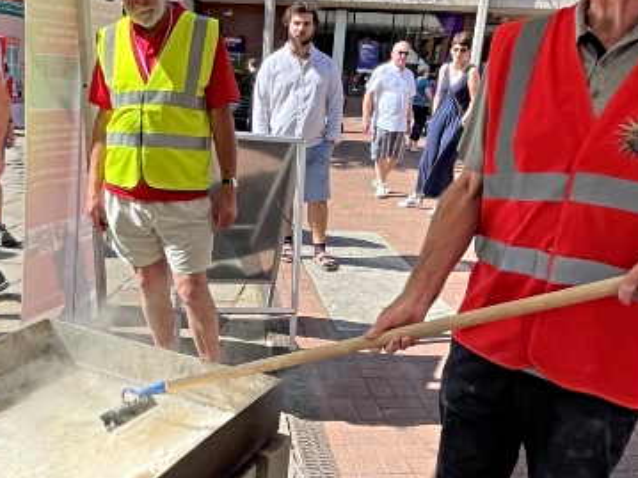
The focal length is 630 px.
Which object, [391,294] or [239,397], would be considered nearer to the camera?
[239,397]

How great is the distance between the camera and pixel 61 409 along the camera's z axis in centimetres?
212

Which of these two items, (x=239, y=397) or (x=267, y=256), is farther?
(x=267, y=256)

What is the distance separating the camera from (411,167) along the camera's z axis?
12.5 m

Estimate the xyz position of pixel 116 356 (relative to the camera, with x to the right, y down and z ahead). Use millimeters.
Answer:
(-757, 437, 2288)

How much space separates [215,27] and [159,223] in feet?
3.08

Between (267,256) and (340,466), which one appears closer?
(340,466)

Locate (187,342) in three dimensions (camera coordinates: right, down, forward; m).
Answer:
(-0.88, 0.68, 4.12)

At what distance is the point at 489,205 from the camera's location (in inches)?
71.9

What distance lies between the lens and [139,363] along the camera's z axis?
225 centimetres

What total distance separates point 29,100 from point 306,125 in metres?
2.87

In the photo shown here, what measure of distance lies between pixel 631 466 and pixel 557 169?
224cm

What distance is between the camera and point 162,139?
2.85 metres

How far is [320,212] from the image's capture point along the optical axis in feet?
19.7

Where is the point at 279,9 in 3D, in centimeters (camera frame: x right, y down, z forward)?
(-141, -780, 2192)

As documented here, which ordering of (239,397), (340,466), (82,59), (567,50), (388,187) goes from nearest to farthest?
1. (567,50)
2. (239,397)
3. (340,466)
4. (82,59)
5. (388,187)

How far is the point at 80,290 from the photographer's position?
4056mm

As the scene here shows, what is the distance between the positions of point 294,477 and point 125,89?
192cm

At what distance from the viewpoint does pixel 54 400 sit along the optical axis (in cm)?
217

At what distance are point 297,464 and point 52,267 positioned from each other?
194 centimetres

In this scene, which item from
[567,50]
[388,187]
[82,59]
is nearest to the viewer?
[567,50]

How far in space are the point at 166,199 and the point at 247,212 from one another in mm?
1310

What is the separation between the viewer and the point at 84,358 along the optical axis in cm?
233
